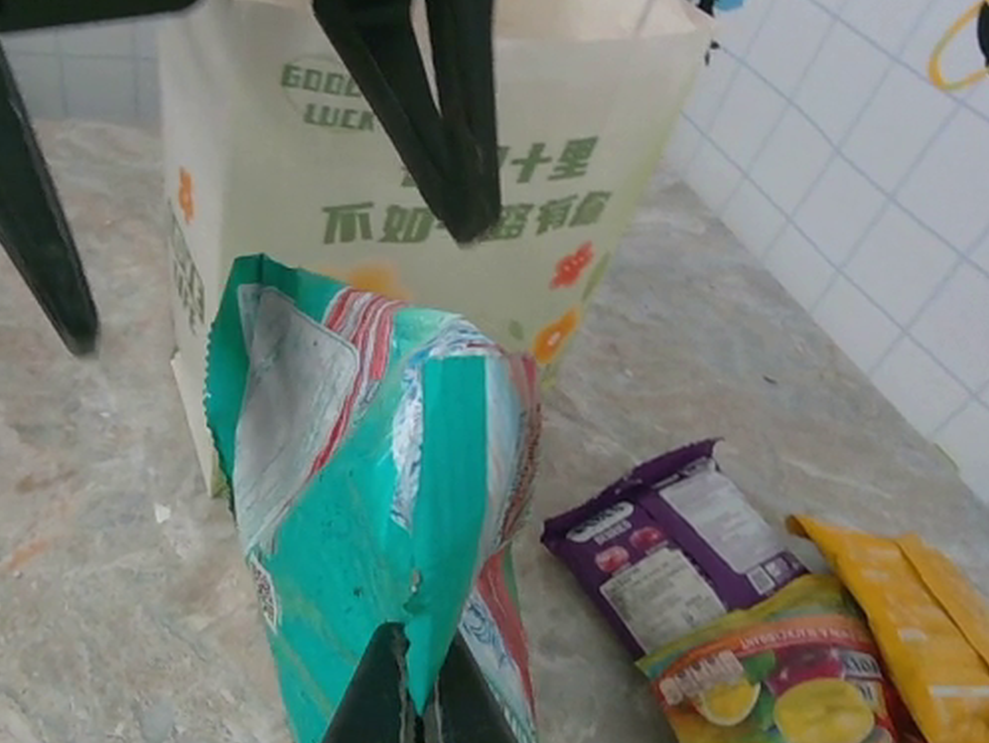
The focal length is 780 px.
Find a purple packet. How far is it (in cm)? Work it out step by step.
Pixel: (668, 549)
Opposite edges: (626, 475), (712, 621)
Size in pixels = √((712 − 626)² + (621 − 475)²) = 169 px
True size ≈ 9.2 cm
Distance = focal length × true size / size in pixels = 780 × 9.2 / 169 = 42.5 cm
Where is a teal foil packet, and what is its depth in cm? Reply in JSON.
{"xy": [328, 453], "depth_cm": 13.2}
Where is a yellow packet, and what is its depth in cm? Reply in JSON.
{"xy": [956, 666], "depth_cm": 37.0}
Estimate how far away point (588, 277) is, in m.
0.395
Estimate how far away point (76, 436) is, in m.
0.437
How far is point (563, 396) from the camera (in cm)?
53.3
